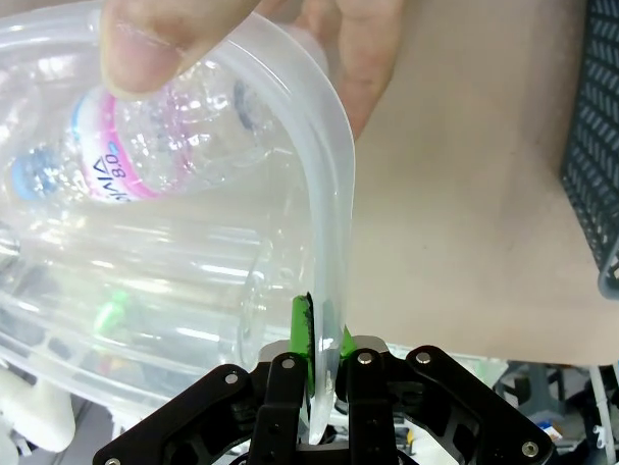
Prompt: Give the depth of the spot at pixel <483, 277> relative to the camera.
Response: approximately 0.355 metres

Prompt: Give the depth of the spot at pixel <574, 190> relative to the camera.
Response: approximately 0.231 metres

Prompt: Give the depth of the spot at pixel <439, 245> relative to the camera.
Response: approximately 0.343 metres

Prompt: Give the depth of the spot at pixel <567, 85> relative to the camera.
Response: approximately 0.225 metres

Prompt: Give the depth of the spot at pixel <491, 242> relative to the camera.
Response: approximately 0.329 metres

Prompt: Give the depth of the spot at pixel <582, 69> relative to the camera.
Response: approximately 0.213 metres

